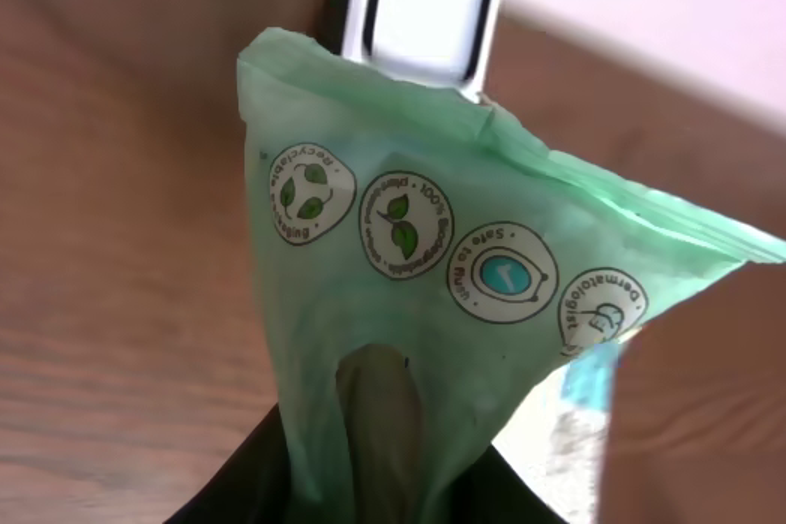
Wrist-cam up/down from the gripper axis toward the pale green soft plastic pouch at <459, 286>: Up
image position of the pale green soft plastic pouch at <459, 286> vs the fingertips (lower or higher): Higher
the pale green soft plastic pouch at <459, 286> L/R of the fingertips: Right
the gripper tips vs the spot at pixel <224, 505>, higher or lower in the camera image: Higher
